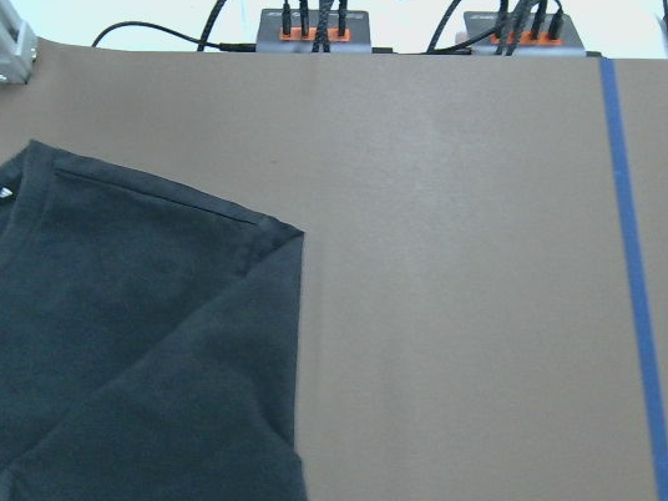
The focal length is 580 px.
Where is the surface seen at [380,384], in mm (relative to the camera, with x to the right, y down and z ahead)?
(26, 73, 316)

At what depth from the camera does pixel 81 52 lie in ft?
1.217

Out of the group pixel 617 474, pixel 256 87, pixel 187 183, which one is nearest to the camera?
pixel 617 474

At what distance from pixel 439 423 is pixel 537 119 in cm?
20.2

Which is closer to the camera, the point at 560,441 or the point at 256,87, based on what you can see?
the point at 560,441

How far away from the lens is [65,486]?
0.285 m

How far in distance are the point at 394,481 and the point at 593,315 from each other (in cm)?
14.8

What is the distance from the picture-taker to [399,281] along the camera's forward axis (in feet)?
1.102

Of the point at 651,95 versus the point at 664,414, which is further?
the point at 651,95

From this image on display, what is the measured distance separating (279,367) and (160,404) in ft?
0.217

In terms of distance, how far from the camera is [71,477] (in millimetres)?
287

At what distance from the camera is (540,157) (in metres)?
0.367

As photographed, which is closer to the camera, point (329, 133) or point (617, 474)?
point (617, 474)

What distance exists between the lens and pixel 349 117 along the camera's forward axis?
36.9 cm

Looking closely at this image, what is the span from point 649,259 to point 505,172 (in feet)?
0.322

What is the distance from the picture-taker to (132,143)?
355 millimetres

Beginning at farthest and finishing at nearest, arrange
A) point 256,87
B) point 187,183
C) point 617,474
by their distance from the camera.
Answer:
point 256,87
point 187,183
point 617,474

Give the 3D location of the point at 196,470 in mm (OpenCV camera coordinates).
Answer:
(-70, 113, 291)

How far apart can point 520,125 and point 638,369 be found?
162 mm

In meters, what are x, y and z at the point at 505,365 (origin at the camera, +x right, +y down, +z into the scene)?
(0.095, 0.064, 0.323)

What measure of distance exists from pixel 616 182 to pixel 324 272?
0.190m

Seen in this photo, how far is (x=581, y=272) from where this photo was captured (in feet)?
1.126

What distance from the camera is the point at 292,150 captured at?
0.360m
